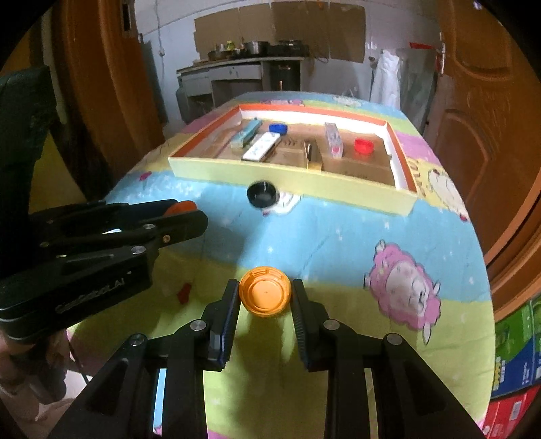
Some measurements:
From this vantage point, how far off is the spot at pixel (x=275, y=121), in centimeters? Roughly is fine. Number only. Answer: 36
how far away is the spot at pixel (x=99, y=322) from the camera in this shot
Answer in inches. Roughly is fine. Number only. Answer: 5
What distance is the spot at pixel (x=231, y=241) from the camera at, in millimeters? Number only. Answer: 185
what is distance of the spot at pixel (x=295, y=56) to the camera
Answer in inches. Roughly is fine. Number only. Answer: 45
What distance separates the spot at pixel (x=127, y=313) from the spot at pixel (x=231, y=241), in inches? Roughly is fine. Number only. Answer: 5
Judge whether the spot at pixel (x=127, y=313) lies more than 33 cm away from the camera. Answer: Nope.
